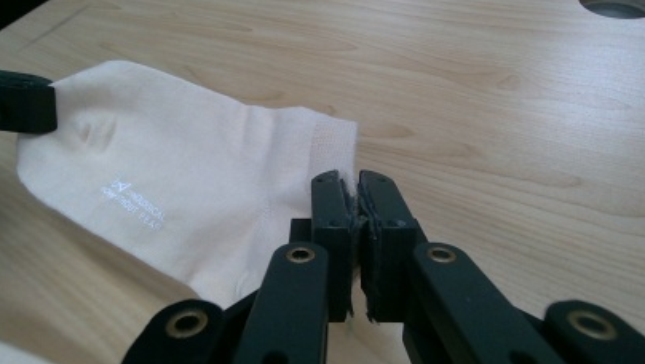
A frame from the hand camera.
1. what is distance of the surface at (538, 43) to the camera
The range from the camera to the surface at (538, 43) is 220 millimeters.
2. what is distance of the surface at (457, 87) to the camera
The range from the camera to the surface at (457, 87) is 211 millimeters.
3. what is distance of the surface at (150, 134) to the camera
The range from the camera to the surface at (150, 134) is 155 millimeters.
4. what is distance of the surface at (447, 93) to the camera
The range from the camera to the surface at (447, 93) is 209 millimeters.
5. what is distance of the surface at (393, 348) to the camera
The range from the camera to the surface at (393, 348) is 136 millimeters.
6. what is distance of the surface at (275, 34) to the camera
The range from the camera to the surface at (275, 34) is 280 millimeters.
